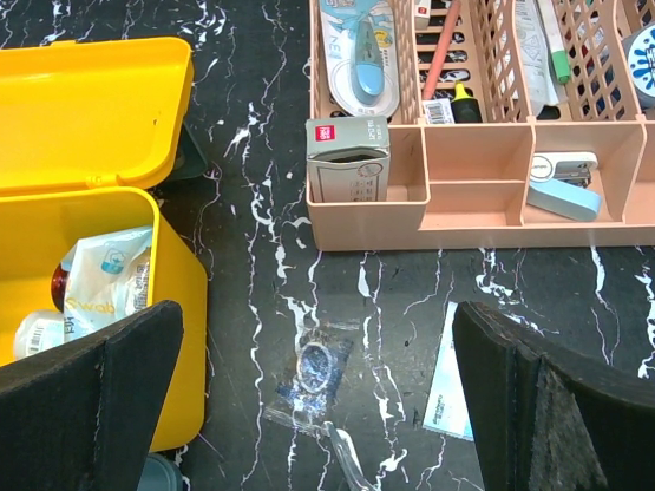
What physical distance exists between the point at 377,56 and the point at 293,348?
27.5cm

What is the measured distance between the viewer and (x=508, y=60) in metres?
0.38

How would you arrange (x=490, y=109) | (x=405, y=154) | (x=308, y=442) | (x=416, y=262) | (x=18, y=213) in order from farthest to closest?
(x=490, y=109), (x=416, y=262), (x=405, y=154), (x=308, y=442), (x=18, y=213)

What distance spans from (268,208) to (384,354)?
162 millimetres

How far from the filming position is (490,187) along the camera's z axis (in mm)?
351

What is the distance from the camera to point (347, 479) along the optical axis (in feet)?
1.09

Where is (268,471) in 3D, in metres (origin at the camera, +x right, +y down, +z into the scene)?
(-0.043, 0.167, 0.338)

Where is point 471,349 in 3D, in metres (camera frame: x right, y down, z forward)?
(0.041, 0.030, 0.129)

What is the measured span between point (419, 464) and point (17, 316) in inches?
13.53

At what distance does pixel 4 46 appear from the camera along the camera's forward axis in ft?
1.64

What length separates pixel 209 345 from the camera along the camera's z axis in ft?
1.23

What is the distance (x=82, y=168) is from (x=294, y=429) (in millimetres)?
247

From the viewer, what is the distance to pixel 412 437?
13.44 inches

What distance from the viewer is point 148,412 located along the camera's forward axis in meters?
0.12

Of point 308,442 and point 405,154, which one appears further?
point 405,154

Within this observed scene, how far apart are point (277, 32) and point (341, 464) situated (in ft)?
1.38

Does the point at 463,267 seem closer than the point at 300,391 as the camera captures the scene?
No

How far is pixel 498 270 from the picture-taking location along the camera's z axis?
385 mm

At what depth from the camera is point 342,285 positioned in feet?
1.27

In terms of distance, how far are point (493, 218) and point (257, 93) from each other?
25.6 centimetres

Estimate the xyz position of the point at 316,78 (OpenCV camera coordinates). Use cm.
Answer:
(-0.9, -14.3, 40.2)

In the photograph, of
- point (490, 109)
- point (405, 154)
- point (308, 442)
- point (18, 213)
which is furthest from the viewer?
point (490, 109)

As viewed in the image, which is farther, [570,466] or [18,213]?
[18,213]
